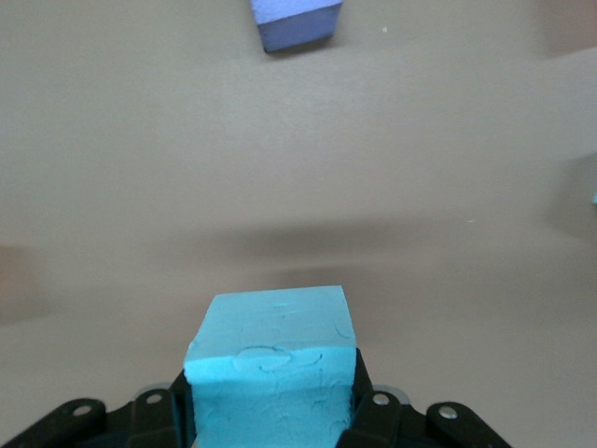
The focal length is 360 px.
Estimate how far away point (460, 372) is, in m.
0.35
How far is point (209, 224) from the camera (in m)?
0.32
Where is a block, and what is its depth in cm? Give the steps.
Pixel: (270, 361)
Opposite edges: (184, 367), (354, 367)
Apparent size = 354 - 184 = 170 px
Real size ≈ 5.7 cm
Depth = focal length × real size / apparent size = 360 × 5.7 / 170 = 12.1 cm
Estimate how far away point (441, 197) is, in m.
0.32
